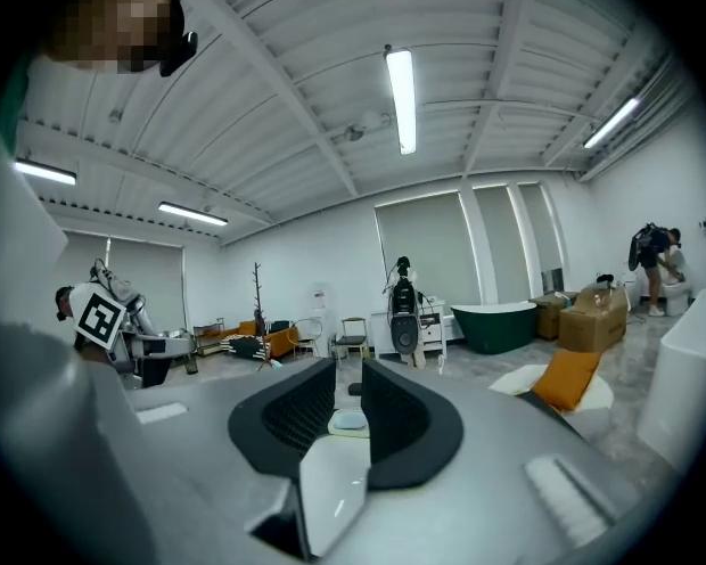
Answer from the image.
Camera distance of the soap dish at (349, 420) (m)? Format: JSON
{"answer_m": 0.382}

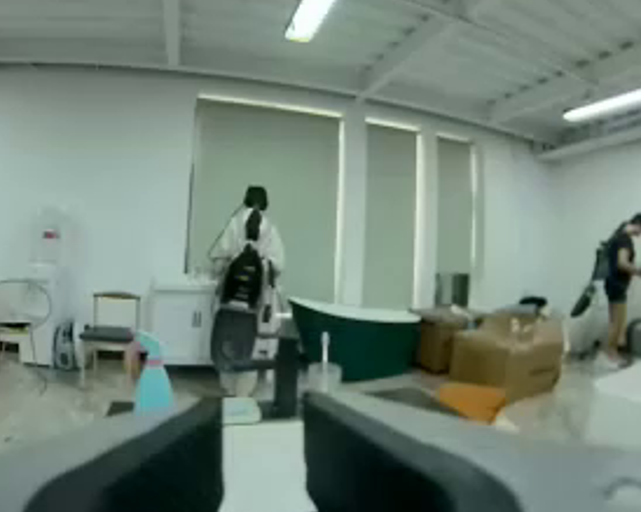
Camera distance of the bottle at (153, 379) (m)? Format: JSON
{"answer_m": 0.614}

